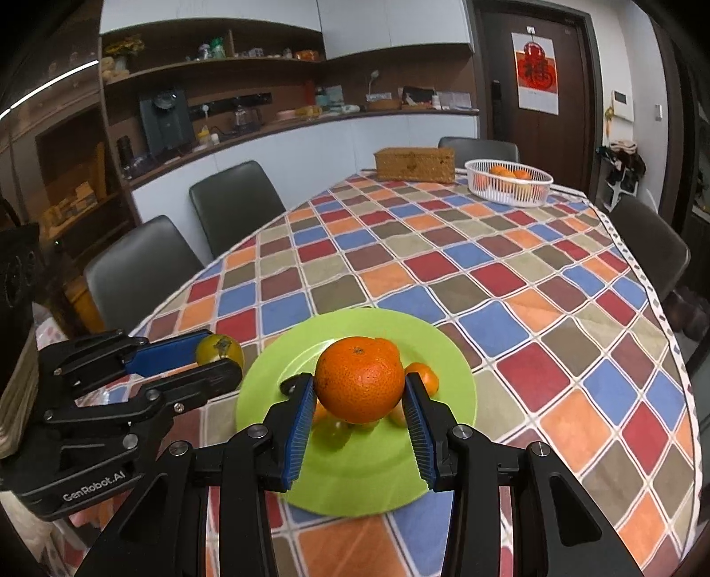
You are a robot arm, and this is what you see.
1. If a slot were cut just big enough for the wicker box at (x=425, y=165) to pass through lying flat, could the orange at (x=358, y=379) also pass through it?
yes
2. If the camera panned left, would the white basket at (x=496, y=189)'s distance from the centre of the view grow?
yes
